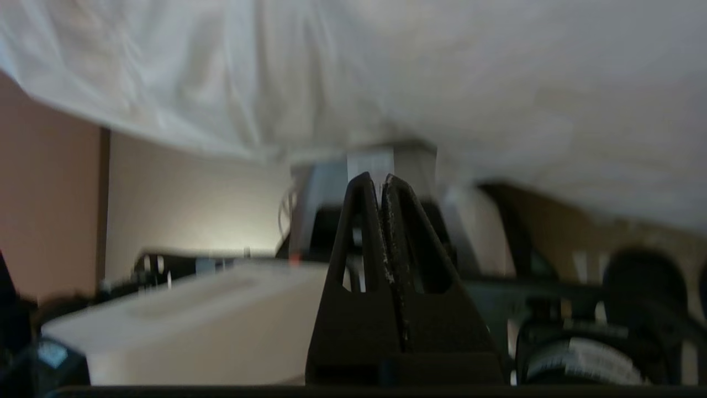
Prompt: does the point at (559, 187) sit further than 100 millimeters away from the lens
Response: yes

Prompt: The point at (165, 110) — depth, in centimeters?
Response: 56.0 centimeters

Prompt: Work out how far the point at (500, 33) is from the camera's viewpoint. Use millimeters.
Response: 202 millimeters

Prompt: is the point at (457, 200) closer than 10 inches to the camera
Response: no

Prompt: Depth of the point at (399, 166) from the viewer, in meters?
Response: 0.555 meters

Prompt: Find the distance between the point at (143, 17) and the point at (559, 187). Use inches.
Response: 21.5 inches

